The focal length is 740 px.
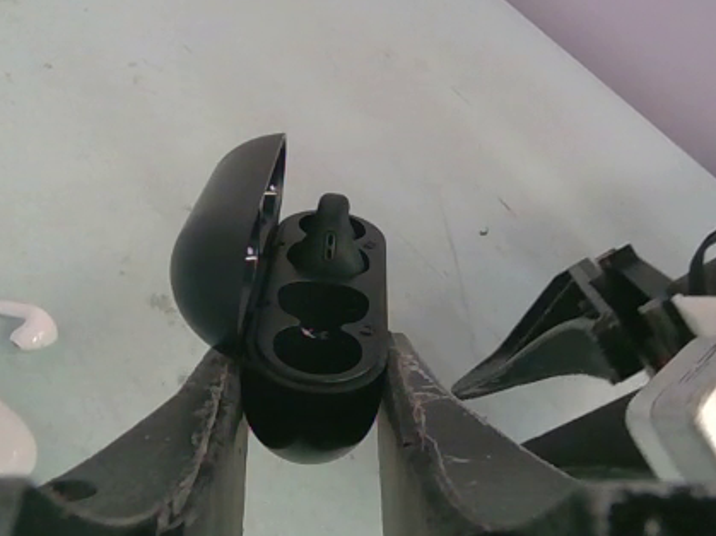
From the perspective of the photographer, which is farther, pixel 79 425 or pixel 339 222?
pixel 79 425

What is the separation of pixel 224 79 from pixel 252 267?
40.8 centimetres

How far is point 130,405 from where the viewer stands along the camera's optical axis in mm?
302

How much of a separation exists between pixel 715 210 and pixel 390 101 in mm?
333

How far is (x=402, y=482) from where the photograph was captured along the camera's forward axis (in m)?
0.095

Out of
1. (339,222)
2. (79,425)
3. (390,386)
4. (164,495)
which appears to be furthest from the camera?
(79,425)

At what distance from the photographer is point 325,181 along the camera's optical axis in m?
0.468

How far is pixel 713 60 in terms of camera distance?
2.470 feet

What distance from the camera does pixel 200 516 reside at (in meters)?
0.073

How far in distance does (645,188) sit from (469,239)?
25.0 centimetres

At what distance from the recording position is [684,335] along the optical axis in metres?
0.236

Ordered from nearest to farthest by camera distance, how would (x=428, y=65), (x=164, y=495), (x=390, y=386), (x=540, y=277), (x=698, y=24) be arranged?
(x=164, y=495)
(x=390, y=386)
(x=540, y=277)
(x=428, y=65)
(x=698, y=24)

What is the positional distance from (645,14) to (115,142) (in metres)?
0.617

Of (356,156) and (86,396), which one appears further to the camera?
(356,156)

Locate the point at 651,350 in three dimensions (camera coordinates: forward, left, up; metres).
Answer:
(0.249, -0.098, -0.028)

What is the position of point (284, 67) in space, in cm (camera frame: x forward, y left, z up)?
(54.4, 5.5, 15.0)

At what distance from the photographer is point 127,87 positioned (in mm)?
451

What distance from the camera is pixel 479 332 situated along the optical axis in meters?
0.428

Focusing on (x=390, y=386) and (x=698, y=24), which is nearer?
(x=390, y=386)

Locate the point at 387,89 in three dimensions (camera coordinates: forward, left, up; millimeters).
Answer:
(587, -23, 143)

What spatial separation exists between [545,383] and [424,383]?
0.323 metres

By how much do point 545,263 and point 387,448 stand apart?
0.410m

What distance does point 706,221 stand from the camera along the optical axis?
0.660 meters
